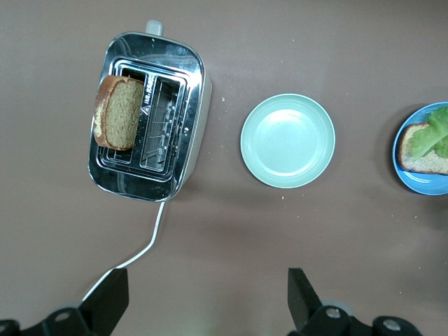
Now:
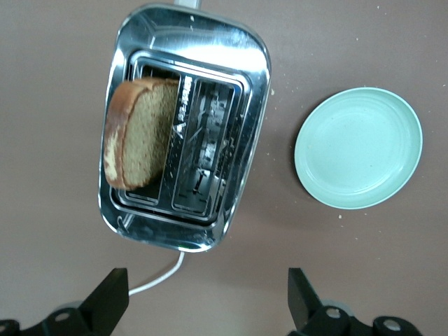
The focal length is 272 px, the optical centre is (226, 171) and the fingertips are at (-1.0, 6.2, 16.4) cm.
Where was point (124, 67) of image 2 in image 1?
[110, 69]
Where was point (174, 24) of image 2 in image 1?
[142, 43]
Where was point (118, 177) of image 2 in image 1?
[102, 135]
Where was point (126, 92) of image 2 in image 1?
[110, 80]
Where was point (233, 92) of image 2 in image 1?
[180, 85]
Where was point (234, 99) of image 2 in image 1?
[180, 89]
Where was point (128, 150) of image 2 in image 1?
[109, 117]
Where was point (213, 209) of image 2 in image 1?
[168, 167]
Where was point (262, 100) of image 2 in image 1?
[199, 90]
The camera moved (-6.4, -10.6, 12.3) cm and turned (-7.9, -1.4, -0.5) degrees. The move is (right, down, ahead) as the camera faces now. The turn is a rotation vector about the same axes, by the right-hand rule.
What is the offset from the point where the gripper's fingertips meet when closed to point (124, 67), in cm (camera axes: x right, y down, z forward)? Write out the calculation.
Same point in image 1: (110, 69)
Lens distortion: small
With the camera's turn undone = (110, 69) rotated by (7.9, 1.4, 0.5) degrees = (112, 24)
Shift in y = 24 - 67 = -43 px
Pixels from centre = 24 - 171 = -147 px
Depth = (focal length · move down - pixels from centre · move ahead) / shift = (272 · (-10.6) - (-147) · 12.3) / (-43) = (-2883.2 - (-1808.1)) / (-43) = -1075.1 / (-43) = 25.0 cm
Right of the camera = (x - centre x) · depth / focal length = (124 - 226) · 25.0 / 272 = -9.4 cm
Down from the camera = (y - centre y) · depth / focal length = (67 - 171) · 25.0 / 272 = -9.6 cm
Offset = (right, down, depth) - fingertips = (-9.4, -9.6, 25.0) - (-1.0, 6.2, 16.4) = (-8.4, -15.8, 8.6) cm
Between the fingers? no
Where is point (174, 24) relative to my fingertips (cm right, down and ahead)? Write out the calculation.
Same point in image 1: (142, 43)
Lens distortion: small
With the camera's turn undone = (142, 43) rotated by (7.9, 1.4, 0.5) degrees = (144, -6)
Shift in x = 144 - 174 = -30 px
Pixels from centre = 144 - 226 = -82 px
Depth = (focal length · move right - pixels from centre · move ahead) / shift = (272 · (-6.4) - (-82) · 12.3) / (-30) = (-1740.8 - (-1008.6)) / (-30) = -732.2 / (-30) = 24.4 cm
Right of the camera ≈ -4.7 cm
Down from the camera ≈ -13.4 cm
Offset = (right, down, depth) - fingertips = (-4.7, -13.4, 24.4) - (-1.0, 6.2, 16.4) = (-3.7, -19.6, 8.0) cm
Between the fingers? no
